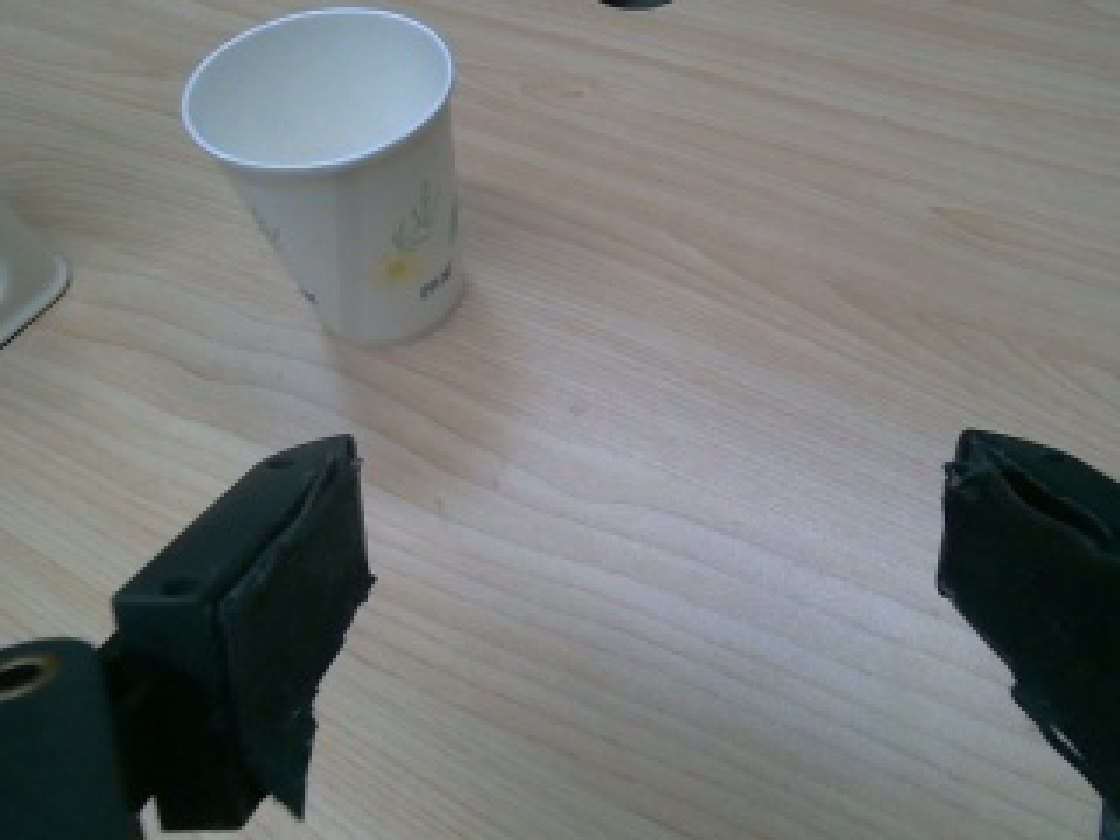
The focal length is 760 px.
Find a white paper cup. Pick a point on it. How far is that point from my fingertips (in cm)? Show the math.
Where the fingertips would meet: pixel (646, 464), depth ≈ 11.2 cm
White paper cup: pixel (316, 96), depth ≈ 23.2 cm
Ahead = object depth − fingertip depth = 23.2 − 11.2 = 12.0 cm
Right of the fingertips ≈ -9.2 cm
Down from the fingertips ≈ -10.6 cm
Total distance = √(ahead² + right² + down²) = √(12.0² + (-9.2)² + (-10.6)²) = 18.5 cm
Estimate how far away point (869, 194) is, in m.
0.293
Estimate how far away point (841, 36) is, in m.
0.353
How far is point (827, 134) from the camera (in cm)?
31.4
